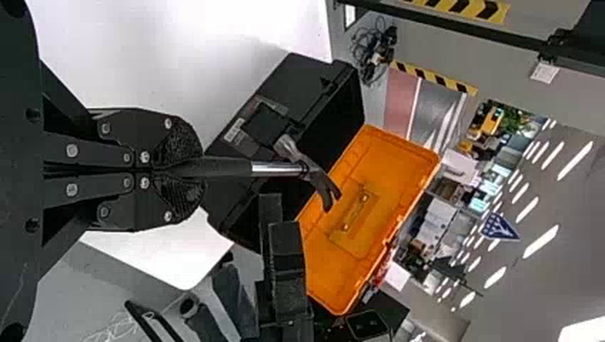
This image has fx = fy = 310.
The depth at the point at <570, 204> is 5.52 m.
Looking through the camera, the point at <357, 237> is about 0.60 m away.
The point at <467, 133> sits 9.69 m from the camera.
The point at <400, 319> has a depth from the camera of 1.46 m.
The vector from the point at <604, 175> to the point at <570, 204> has a length of 0.76 m.
